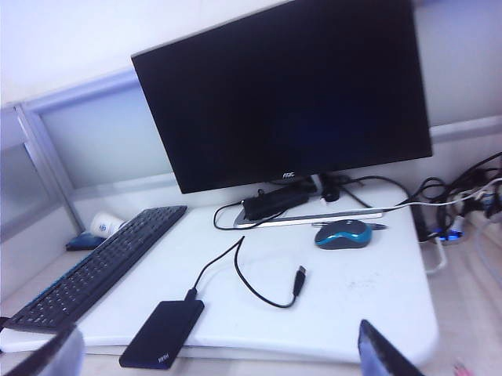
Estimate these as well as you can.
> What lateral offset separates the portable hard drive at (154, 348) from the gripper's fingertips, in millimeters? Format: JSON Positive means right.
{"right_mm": -133}
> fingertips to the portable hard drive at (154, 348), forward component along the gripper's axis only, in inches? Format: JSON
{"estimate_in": 9.2}
